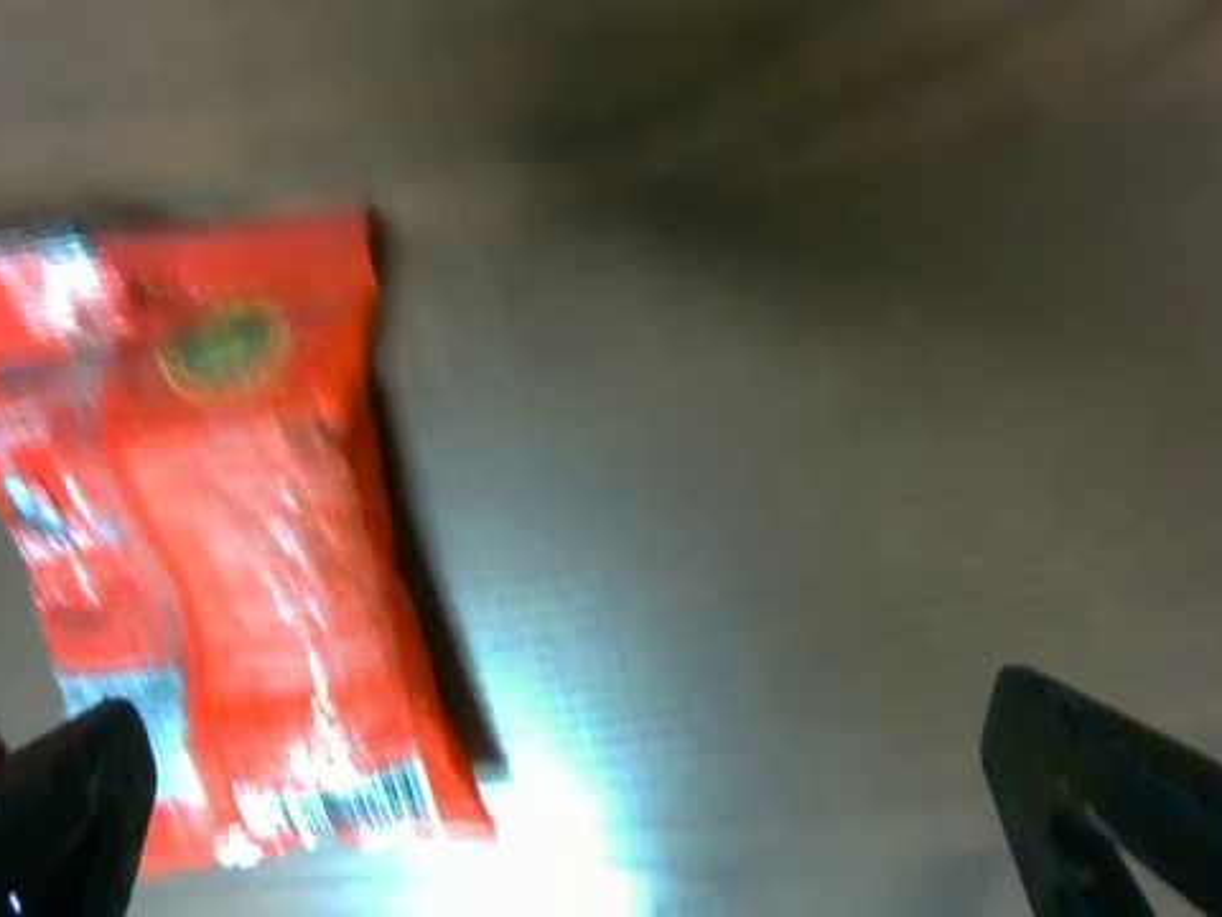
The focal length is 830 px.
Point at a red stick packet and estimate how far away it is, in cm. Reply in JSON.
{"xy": [143, 360], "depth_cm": 18.7}
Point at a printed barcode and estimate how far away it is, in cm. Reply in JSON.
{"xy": [388, 803], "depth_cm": 19.5}
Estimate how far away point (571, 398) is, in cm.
20.9
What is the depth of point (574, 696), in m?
0.218
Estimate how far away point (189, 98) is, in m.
0.206
